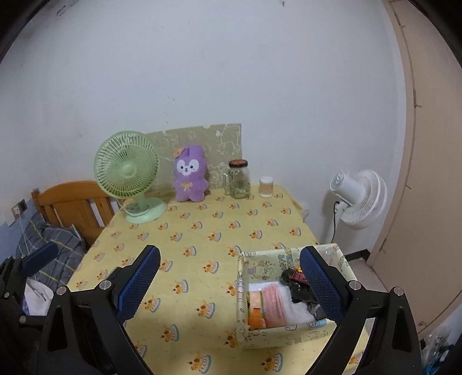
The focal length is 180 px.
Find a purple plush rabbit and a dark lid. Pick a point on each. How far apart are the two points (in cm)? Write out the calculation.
Purple plush rabbit: pixel (190, 184), depth ≈ 66.8 cm
Dark lid: pixel (238, 163), depth ≈ 64.7 cm
Offset across the image ≈ 19.7 cm
Depth offset = 66.8 − 64.7 = 2.1 cm
Total distance = √(offset across the image² + depth offset²) = √(19.7² + 2.1²) = 19.8 cm
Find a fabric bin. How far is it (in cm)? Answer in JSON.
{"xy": [267, 264], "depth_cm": 31.0}
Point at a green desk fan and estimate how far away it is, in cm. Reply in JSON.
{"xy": [127, 159], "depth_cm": 44.8}
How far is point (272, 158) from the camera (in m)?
0.752
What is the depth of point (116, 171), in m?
0.442
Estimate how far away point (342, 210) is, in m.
0.703
